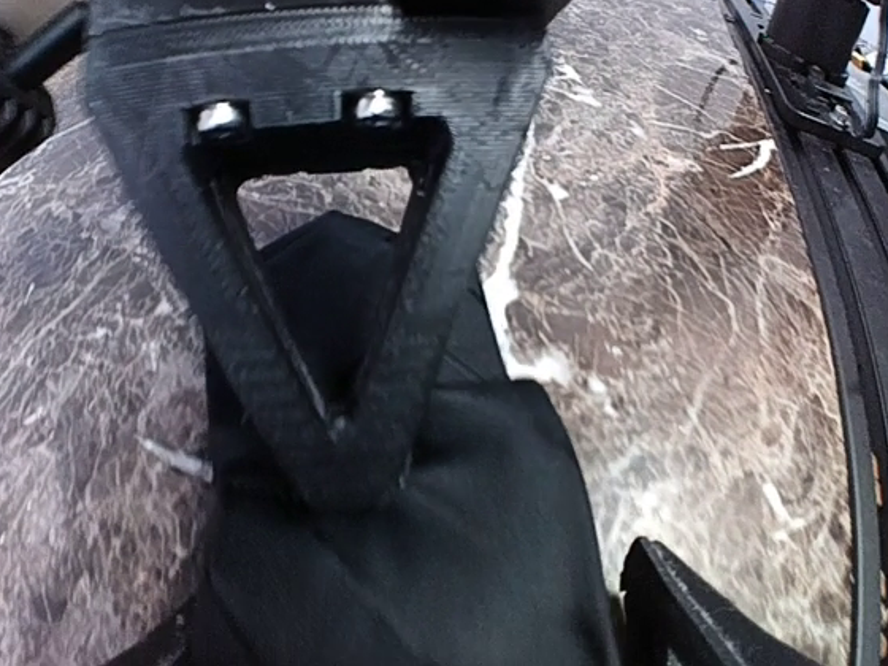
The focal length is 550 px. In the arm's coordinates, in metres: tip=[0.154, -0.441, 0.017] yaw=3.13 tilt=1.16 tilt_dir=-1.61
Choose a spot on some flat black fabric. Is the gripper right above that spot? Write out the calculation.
Flat black fabric: at (470, 543)
Going straight down, the gripper lands at: (451, 578)
Offset right in the image ≈ 0.003 m
Offset up in the image ≈ 0.006 m
Image right, in the arm's axes = (cos(yaw), sin(yaw)) = (cos(3.13), sin(3.13)) = (-1.000, 0.012)
Image up, in the arm's axes = (-sin(yaw), cos(yaw)) = (-0.012, -1.000)
Move = offset right · image right + offset up · image up = 0.003 · (-1.000, 0.012) + 0.006 · (-0.012, -1.000) = (-0.003, -0.006) m
New position = tip + move = (0.154, -0.441) + (-0.003, -0.006) = (0.151, -0.447) m
Distance to move = √((-0.003)² + (-0.006)²) = 0.007 m
Lined up (within 0.02 m)? 0.007 < 0.02, so yes
